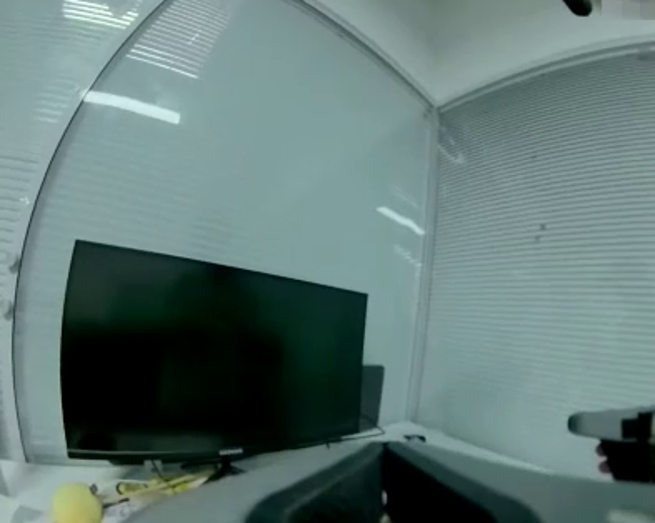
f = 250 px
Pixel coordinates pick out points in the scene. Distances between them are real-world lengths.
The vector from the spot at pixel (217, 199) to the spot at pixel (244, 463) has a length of 64.4 centimetres.
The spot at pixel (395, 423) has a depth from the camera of 78.7 centimetres.
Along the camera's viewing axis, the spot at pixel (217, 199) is 62.0 centimetres out.
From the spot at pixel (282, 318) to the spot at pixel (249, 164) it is 43.0 centimetres.
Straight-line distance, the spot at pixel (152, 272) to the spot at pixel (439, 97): 144.2 centimetres.
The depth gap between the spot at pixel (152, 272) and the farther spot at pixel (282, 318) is 9.5 centimetres.
